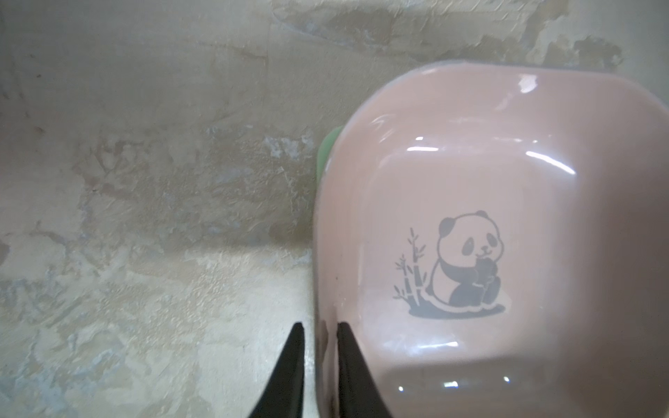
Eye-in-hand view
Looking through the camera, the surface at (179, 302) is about 13.1 centimetres away.
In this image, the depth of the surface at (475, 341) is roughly 13.5 centimetres.
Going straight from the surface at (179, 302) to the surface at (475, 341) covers 17.0 centimetres.
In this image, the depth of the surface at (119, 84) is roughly 12.3 centimetres.
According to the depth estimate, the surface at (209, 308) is 13.3 centimetres from the camera.
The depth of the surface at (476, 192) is 13.0 centimetres.
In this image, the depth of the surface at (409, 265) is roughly 12.9 centimetres.
